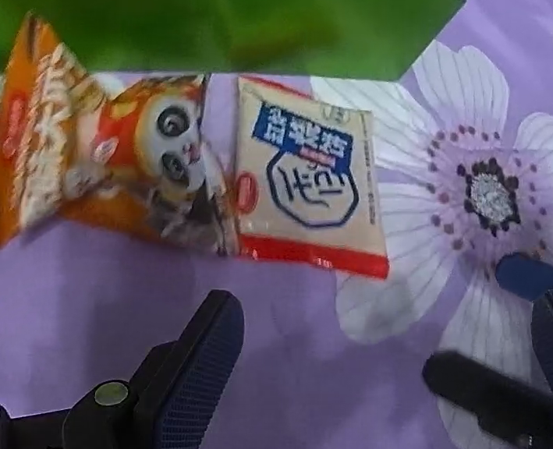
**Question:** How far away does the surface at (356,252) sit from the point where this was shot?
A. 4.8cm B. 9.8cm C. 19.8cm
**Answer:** C. 19.8cm

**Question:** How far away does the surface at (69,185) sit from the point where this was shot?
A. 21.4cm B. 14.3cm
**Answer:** B. 14.3cm

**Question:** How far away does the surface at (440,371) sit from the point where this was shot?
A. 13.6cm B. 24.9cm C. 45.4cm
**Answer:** A. 13.6cm

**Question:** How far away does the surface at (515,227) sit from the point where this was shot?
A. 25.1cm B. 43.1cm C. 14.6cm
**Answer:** A. 25.1cm

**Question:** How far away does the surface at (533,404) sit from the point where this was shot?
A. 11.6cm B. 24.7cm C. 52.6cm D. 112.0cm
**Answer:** A. 11.6cm

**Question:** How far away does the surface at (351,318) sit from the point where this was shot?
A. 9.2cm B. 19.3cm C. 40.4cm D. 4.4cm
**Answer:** B. 19.3cm

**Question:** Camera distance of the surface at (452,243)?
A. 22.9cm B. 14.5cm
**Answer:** A. 22.9cm

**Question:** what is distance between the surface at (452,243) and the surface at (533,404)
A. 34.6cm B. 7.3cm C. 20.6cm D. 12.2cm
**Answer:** D. 12.2cm

